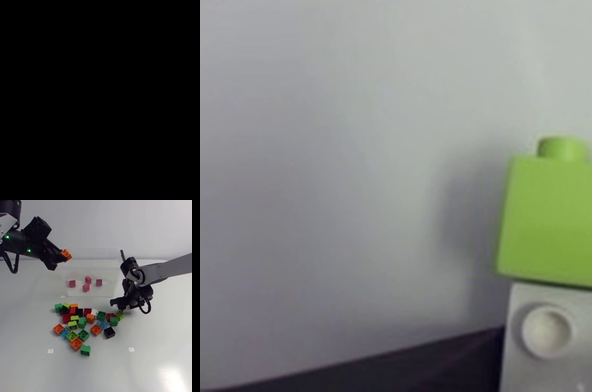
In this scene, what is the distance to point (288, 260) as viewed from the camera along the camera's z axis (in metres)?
0.134

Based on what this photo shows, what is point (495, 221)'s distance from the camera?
120 mm

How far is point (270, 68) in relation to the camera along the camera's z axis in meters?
0.144

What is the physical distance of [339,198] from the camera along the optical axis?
132 mm

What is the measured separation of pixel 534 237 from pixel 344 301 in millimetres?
55

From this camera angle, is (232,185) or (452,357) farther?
(232,185)

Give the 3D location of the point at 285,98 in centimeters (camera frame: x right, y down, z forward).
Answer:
(-2.8, -2.3, 14.1)

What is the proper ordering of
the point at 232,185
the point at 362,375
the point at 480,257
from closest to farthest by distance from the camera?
the point at 362,375
the point at 480,257
the point at 232,185

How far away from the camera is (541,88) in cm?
12.2

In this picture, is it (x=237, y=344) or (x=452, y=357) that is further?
(x=237, y=344)

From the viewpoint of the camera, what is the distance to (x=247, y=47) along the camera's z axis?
14.8cm

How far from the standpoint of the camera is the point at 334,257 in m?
0.130

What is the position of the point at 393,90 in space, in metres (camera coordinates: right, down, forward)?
(-0.001, -0.024, 0.132)

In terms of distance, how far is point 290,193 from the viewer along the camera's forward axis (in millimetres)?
136

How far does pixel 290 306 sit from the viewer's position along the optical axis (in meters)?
0.132

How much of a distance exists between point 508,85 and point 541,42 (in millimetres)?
13

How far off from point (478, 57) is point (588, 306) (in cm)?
5.9

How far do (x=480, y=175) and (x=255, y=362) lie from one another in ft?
0.227

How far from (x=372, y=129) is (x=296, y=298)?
4.2 centimetres

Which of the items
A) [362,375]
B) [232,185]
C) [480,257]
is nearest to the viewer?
[362,375]

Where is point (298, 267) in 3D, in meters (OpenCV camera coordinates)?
(-0.023, 0.016, 0.133)

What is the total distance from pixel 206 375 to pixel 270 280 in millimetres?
31

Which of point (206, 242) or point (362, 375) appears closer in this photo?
point (362, 375)
